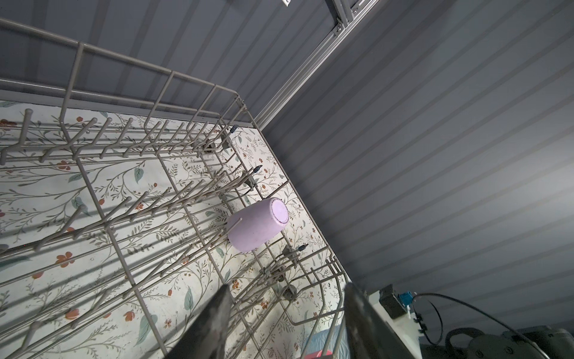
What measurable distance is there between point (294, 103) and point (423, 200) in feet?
1.739

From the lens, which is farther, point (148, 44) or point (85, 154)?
point (148, 44)

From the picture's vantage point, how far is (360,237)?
28.35 inches

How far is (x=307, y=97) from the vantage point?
73.8 centimetres

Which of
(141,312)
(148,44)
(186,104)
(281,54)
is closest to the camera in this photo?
(141,312)

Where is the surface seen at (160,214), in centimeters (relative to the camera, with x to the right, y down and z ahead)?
(-22.5, 5.8, 35.7)

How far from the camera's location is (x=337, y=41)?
65.3 cm

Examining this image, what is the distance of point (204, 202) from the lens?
43.7cm

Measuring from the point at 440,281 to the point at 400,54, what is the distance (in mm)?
655

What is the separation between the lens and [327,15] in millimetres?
576

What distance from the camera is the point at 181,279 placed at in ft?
1.068

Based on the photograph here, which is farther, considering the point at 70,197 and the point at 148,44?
the point at 148,44

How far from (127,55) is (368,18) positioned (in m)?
0.643

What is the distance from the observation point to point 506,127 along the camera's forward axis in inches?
19.87

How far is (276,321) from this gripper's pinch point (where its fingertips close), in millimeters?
385

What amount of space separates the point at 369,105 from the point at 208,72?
48.3 cm

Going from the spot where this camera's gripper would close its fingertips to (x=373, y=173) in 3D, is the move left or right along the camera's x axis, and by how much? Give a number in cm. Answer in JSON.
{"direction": "right", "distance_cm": 28.7}

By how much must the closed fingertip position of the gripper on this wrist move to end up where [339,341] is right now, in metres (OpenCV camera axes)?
(0.074, 0.163, 0.187)

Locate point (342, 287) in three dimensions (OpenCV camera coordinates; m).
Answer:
(0.178, 0.323, 0.643)

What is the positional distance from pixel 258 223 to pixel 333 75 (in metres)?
0.565

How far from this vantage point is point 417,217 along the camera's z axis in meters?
0.626

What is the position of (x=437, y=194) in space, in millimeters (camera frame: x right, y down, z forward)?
(444, 43, 594)

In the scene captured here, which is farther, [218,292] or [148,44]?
[148,44]

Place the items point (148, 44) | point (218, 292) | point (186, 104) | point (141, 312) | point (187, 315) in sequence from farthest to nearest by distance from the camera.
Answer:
point (186, 104) > point (148, 44) > point (187, 315) > point (141, 312) > point (218, 292)

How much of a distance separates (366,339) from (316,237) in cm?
64.3

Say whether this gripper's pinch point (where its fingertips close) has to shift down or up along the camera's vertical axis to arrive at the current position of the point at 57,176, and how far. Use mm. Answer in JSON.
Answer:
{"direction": "up", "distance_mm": 53}

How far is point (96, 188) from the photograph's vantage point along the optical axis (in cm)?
30.7
